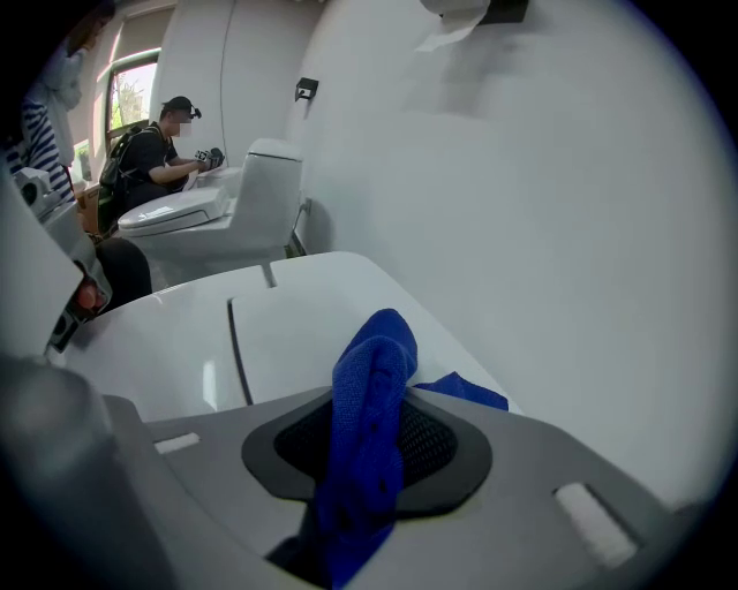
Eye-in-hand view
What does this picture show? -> A gripper holds a blue cloth over a glossy white surface in a white-walled room, while a person in dark clothes and a cap crouches by a toilet near a window.
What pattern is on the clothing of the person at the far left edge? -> Blue and white stripes
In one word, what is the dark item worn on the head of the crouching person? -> Cap
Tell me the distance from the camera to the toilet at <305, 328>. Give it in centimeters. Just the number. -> 14.5
